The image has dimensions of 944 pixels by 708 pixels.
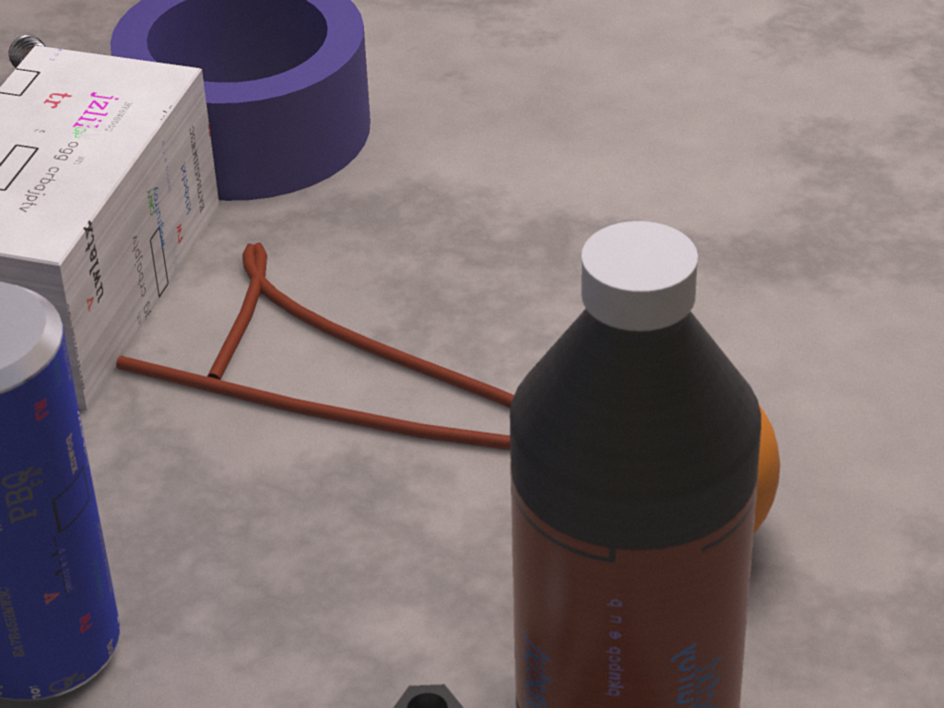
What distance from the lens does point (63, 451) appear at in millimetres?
629

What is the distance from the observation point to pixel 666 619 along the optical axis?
59.4 centimetres

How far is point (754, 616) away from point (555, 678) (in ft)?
0.35

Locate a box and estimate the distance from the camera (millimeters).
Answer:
[101,193], 778 millimeters

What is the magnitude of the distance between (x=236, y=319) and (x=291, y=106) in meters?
0.10

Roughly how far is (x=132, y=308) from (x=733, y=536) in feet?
1.02

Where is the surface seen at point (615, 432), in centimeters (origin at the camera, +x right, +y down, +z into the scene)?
(3.8, 2.1, 56.2)

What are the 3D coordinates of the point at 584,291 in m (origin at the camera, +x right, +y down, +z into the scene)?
(0.029, -0.016, 0.558)

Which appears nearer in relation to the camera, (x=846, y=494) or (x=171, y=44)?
(x=846, y=494)

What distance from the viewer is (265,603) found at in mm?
713

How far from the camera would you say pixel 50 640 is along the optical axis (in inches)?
26.10

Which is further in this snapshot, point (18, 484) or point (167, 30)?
point (167, 30)

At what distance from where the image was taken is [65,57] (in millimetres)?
851

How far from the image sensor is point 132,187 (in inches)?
31.35

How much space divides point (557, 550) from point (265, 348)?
0.842 ft

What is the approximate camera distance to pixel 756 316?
0.82 meters

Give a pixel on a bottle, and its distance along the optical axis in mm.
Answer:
[632,493], 564 mm

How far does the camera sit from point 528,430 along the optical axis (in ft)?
1.90

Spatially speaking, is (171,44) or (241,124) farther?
(171,44)
